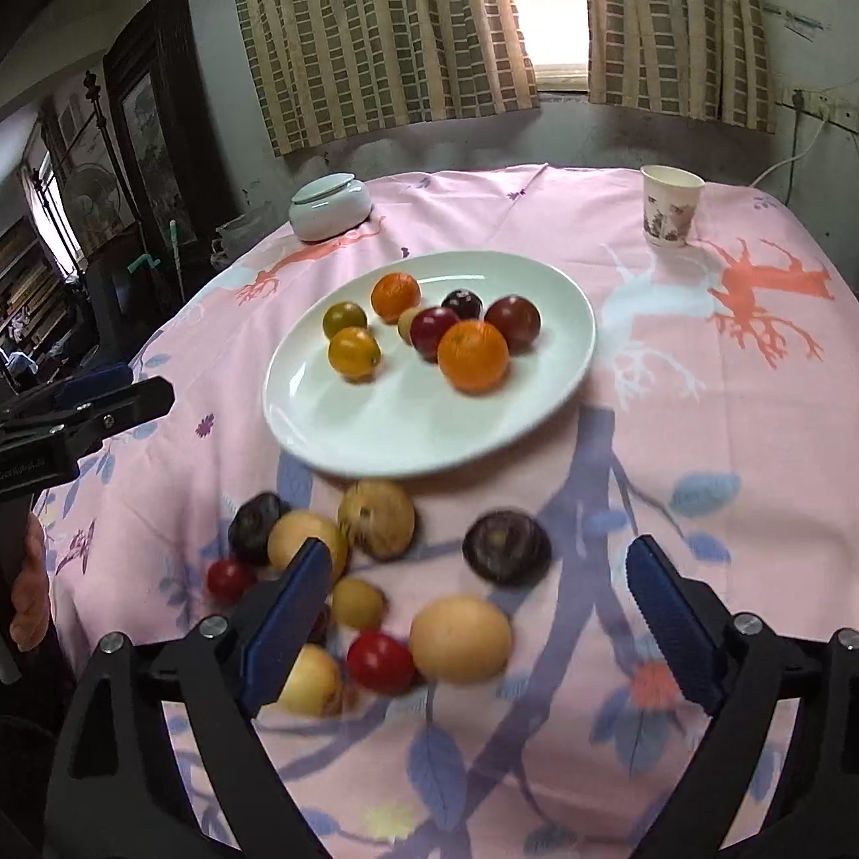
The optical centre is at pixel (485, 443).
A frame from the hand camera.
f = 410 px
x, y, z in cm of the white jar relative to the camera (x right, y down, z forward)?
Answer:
(-23.1, -34.6, 52.0)
